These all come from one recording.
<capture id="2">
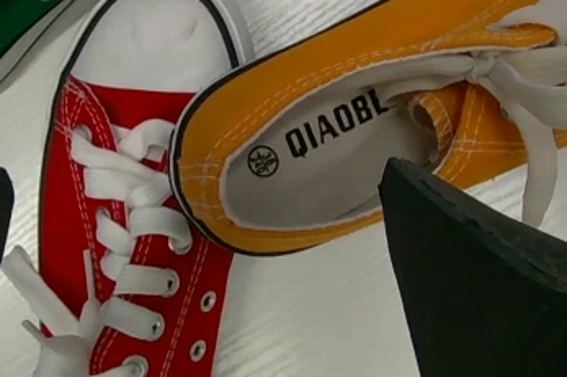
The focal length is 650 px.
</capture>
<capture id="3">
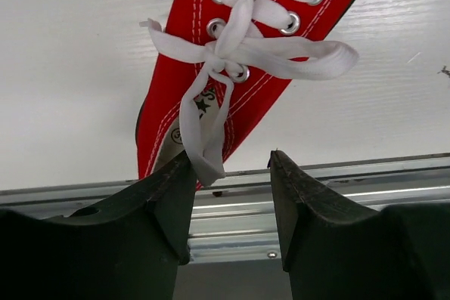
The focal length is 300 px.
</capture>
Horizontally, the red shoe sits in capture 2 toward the left.
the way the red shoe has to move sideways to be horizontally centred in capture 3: left.
